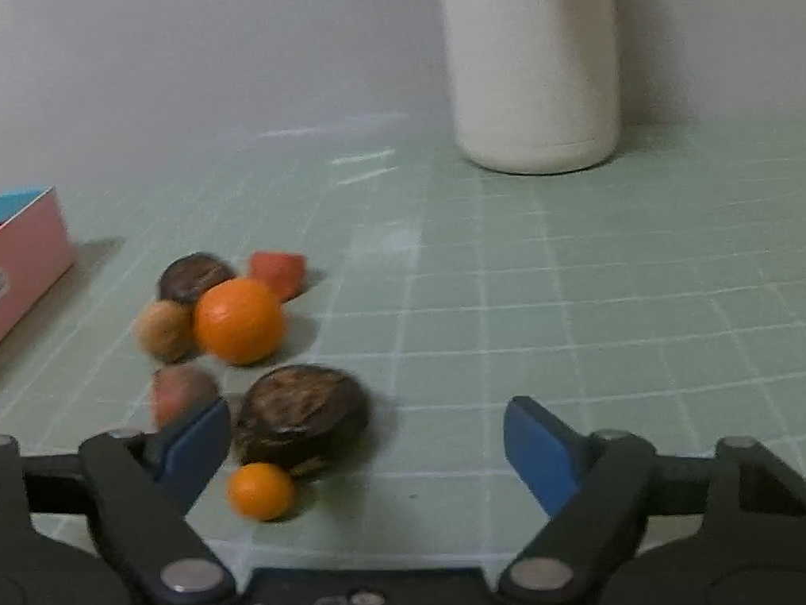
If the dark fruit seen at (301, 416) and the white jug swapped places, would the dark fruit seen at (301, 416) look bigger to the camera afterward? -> no
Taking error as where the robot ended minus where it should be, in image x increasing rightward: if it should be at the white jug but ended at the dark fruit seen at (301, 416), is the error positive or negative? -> negative
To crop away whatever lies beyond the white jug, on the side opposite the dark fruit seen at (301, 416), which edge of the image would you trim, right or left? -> right
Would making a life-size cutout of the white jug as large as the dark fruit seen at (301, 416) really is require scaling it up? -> no
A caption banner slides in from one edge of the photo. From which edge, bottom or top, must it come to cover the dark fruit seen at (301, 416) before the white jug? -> bottom
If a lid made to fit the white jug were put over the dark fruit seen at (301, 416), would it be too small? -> no
